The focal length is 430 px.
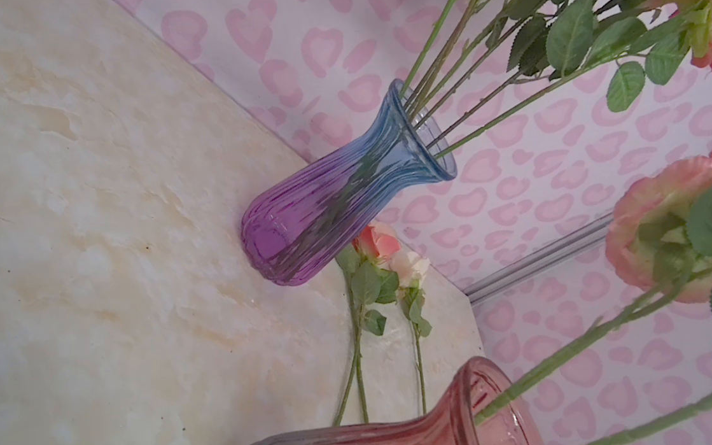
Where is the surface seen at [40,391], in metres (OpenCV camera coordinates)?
(-0.200, 0.099, 0.244)

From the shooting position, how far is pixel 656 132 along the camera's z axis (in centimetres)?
80.0

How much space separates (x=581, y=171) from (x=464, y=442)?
74.9cm

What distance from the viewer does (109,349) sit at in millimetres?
291

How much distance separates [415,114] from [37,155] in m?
0.320

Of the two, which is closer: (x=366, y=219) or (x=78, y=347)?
(x=78, y=347)

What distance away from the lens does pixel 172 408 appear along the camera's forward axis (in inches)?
12.06

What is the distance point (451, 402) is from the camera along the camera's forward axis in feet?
0.719

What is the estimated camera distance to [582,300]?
0.900 metres

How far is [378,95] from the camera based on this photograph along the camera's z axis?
0.679 m

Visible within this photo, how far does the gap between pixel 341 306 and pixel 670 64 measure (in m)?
0.402

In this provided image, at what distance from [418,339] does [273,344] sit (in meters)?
0.326

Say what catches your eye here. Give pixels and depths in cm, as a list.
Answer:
- pink rose (681, 229): 26.5 cm

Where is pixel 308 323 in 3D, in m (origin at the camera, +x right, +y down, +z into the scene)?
(-0.058, 0.113, 0.491)

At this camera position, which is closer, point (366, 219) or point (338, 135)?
point (366, 219)

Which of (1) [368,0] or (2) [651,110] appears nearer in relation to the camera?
(1) [368,0]

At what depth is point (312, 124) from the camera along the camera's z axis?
693 mm

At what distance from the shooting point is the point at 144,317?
32.8 cm
